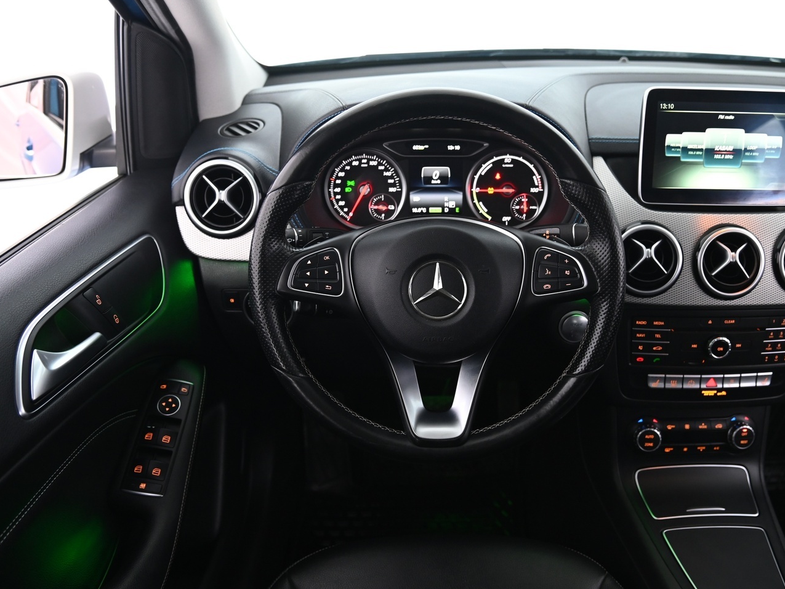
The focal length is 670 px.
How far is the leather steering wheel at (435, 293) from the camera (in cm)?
68.2
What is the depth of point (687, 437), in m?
0.923
